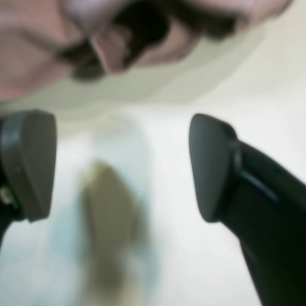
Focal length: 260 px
Q: Pixel [167, 83] is it farther from camera than pixel [2, 179]? Yes or no?
A: yes
Q: Along the viewing direction, how far away is pixel [137, 240]?
A: 130 mm
Q: For this photo, is pixel [198, 65] or pixel [198, 292] closer to the camera?
A: pixel [198, 292]
Q: How far back from the lens is pixel [159, 233]?
A: 133 mm
Q: If you measured straight from pixel [198, 65] to pixel [167, 83] with a ruler, what would you get?
A: 22 mm
Q: How far back from the lens is pixel [92, 71]?
A: 141 mm
Q: Distance between pixel [137, 240] and pixel [92, 71] please
A: 94 mm
